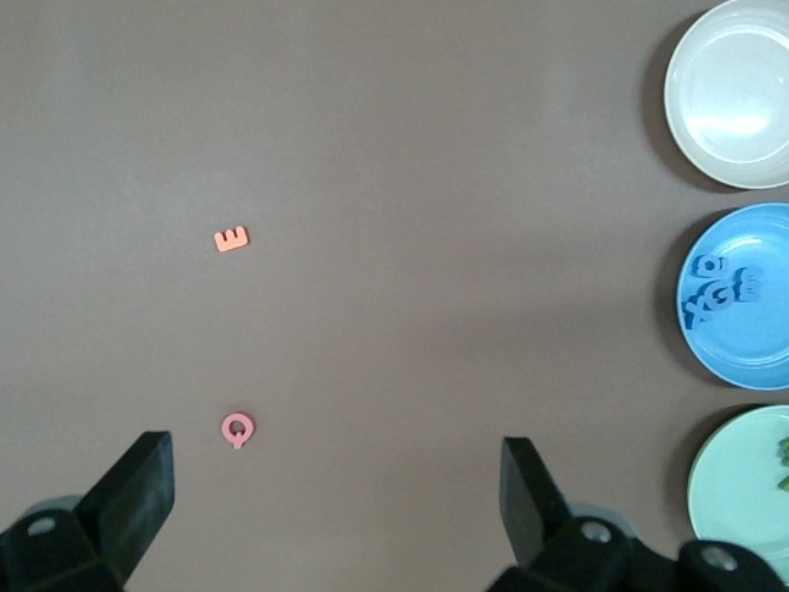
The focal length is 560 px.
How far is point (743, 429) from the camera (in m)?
0.60
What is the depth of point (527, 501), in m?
0.12
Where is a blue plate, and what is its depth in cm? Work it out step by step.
Location: (753, 278)
Endpoints: (753, 206), (753, 388)
Apparent size = 388 − 206 = 182 px
Actual size ≈ 19.2 cm
Depth = focal length × actual size ÷ apparent size = 560 × 19.2 ÷ 182 = 59.1 cm
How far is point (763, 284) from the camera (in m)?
0.60
